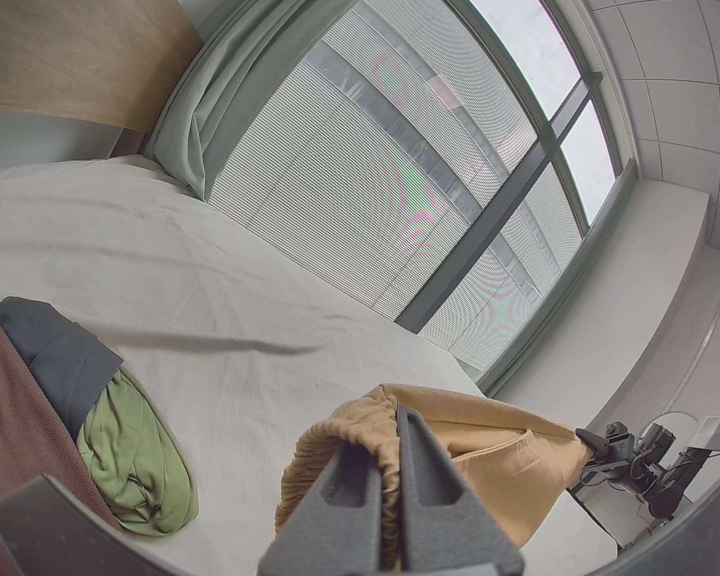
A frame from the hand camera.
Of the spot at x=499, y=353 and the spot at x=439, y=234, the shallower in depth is the spot at x=439, y=234.
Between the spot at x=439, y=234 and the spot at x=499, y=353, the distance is 47.8 in.
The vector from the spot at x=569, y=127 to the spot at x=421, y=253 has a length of 57.8 in.
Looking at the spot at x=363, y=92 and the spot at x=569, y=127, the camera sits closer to the spot at x=363, y=92.
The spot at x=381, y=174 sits 45.3 in from the camera.
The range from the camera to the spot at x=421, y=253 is 56.1 in.
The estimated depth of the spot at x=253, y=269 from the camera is 28.5 in.
